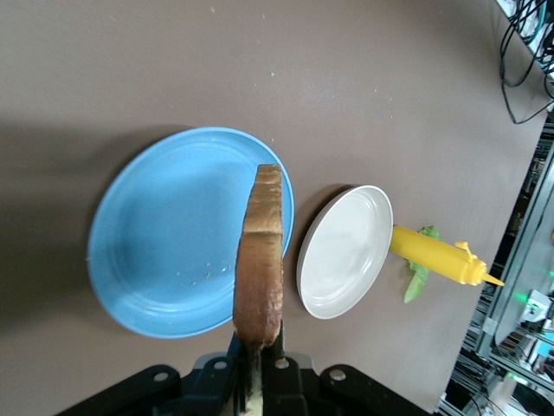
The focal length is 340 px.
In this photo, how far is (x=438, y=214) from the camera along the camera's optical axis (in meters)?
0.744

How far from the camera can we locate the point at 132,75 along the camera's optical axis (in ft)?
0.824

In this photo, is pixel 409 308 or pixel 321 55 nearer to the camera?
pixel 321 55

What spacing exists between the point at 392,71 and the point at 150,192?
1.223ft

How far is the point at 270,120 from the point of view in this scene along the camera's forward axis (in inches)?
13.80

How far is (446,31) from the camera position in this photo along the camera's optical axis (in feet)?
1.740

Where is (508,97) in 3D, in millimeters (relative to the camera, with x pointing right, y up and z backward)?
(563, 281, -818)

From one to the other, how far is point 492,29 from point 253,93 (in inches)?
22.99

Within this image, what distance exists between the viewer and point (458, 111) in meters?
0.650

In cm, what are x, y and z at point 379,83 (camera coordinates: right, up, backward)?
(13.6, 17.5, -45.7)

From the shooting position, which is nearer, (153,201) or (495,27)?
(153,201)

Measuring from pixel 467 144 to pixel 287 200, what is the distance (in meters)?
0.558

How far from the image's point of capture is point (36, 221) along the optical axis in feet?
0.782

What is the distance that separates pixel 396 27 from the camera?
0.445 meters

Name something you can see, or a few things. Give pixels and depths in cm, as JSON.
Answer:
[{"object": "slice", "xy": [260, 261], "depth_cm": 13.1}]

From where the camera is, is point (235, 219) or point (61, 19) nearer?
point (61, 19)

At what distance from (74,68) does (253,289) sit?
0.206 metres

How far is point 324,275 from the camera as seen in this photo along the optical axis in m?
0.501
